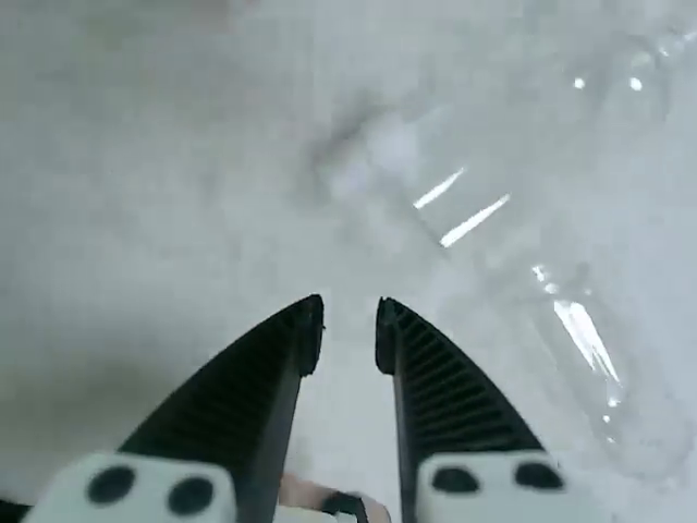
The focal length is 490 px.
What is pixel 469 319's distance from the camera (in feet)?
0.710

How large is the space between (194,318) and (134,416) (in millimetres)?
57

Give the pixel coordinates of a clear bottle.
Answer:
[566,295]

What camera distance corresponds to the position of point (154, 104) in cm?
19.4

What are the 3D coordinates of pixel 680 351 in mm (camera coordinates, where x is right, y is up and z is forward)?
(144, -40, 220)

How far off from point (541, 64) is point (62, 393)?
0.819ft

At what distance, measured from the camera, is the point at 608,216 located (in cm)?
20.6

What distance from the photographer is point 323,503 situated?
236mm

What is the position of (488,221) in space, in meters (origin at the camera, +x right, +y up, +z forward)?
(0.055, 0.017, 0.206)

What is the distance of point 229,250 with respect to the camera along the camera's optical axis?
20.9 cm

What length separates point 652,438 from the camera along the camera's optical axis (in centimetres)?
23.0

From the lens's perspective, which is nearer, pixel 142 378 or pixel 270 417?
pixel 270 417

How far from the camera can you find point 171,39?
18.9 centimetres

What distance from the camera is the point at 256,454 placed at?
0.083 meters

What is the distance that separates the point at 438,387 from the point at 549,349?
136 mm

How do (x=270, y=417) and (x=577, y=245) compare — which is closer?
(x=270, y=417)

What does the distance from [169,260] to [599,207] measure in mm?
183
